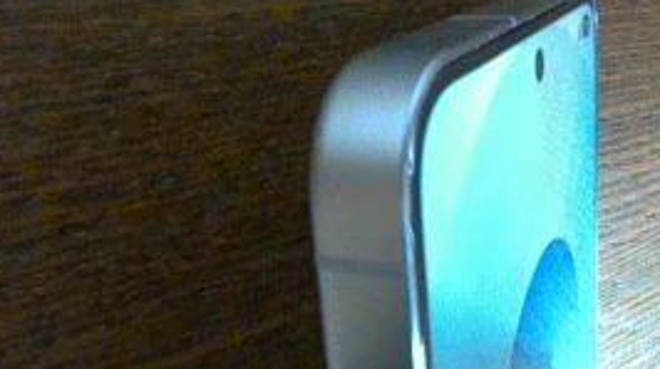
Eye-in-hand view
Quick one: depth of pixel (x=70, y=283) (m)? About 0.089 m.
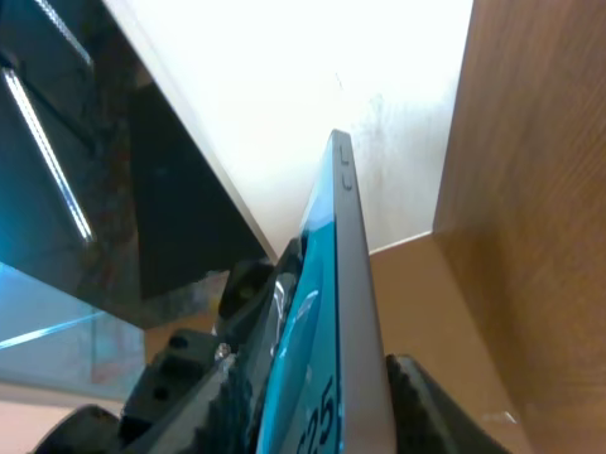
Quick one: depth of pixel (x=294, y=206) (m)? About 0.750 m.
